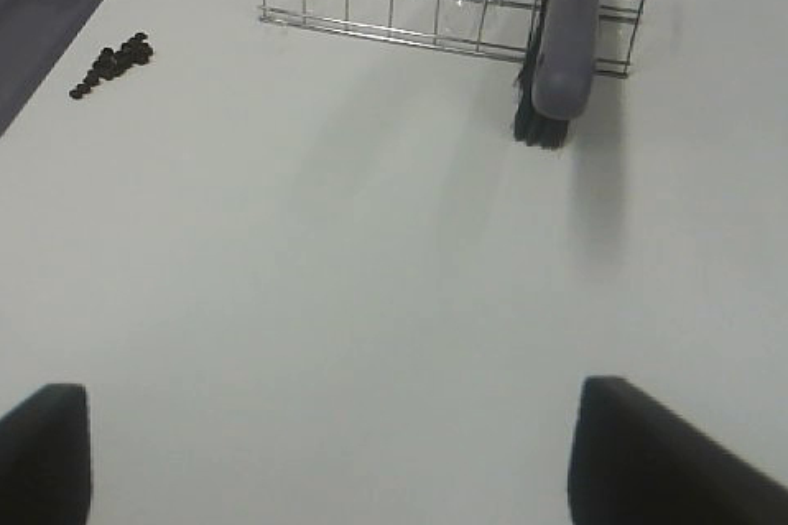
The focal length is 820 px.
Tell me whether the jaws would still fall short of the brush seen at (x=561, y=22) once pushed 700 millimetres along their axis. no
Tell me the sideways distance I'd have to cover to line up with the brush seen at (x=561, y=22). 129 millimetres right or so.
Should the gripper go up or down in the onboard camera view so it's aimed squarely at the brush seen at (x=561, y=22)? It's up.
